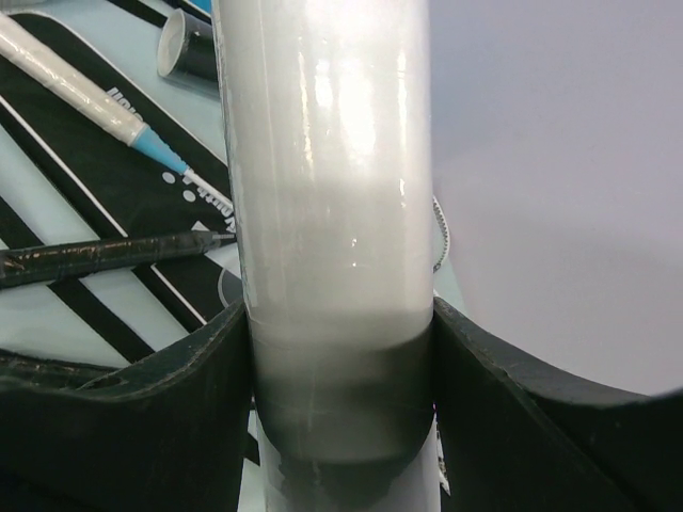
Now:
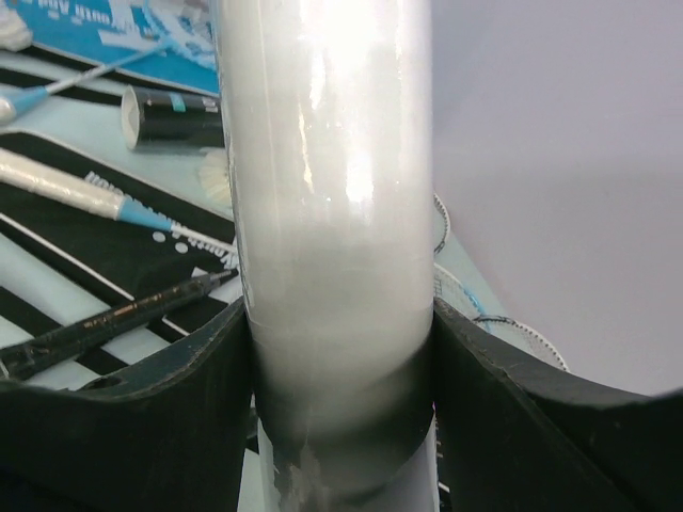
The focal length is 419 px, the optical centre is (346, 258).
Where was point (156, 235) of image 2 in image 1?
[166, 175]
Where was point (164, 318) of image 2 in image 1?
[154, 266]
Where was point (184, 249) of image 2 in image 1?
[191, 197]
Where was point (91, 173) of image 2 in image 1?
[114, 88]
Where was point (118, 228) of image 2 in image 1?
[128, 155]
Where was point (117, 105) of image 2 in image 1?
[159, 25]
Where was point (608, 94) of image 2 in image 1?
[643, 170]
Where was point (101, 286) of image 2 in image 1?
[95, 212]
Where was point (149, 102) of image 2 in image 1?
[197, 34]
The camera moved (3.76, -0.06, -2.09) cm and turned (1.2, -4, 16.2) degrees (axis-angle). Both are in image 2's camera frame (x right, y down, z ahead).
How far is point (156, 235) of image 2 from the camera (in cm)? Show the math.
Match in image 1: (166, 175)
Lens distortion: small
With the camera's turn undone = (166, 175) rotated by (-1.2, 4, -16.2) degrees = (186, 234)
Disparity in x = 186 - 156 = 30 px
Pixels from centre = 186 - 346 = -160 px
Depth = (focal length * move right - pixels from centre * move ahead) / disparity = (419 * 3.76 - (-160) * (-2.09)) / 30 = (1575.44 - 334.4) / 30 = 1241.04 / 30 = 41.4 cm
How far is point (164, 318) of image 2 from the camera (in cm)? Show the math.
Match in image 1: (154, 266)
Lens distortion: small
With the camera's turn undone = (154, 266) rotated by (-1.2, 4, -16.2) degrees = (198, 322)
Disparity in x = 198 - 164 = 34 px
Pixels from centre = 198 - 346 = -148 px
Depth = (focal length * move right - pixels from centre * move ahead) / disparity = (419 * 3.76 - (-148) * (-2.09)) / 34 = (1575.44 - 309.32) / 34 = 1266.12 / 34 = 37.2 cm
